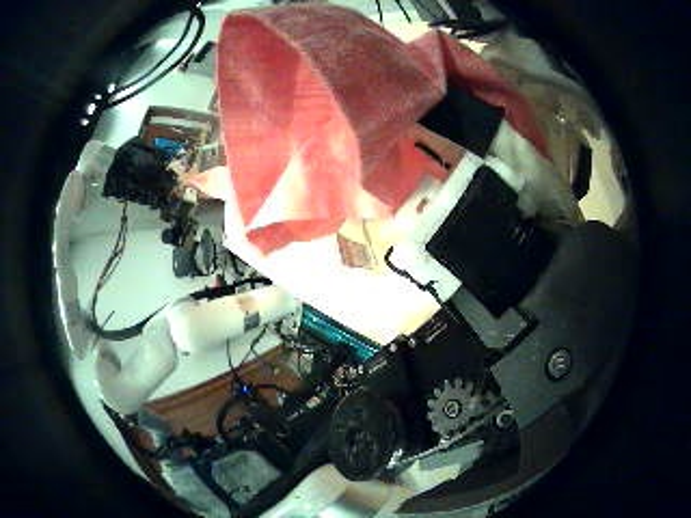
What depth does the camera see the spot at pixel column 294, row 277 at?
0.379 meters
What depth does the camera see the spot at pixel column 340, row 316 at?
0.314 meters
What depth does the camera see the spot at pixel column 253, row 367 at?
1.212 meters
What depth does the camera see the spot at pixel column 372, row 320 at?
0.275 meters
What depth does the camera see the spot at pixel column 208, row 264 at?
1.646 meters
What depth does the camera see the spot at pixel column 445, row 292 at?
0.205 meters
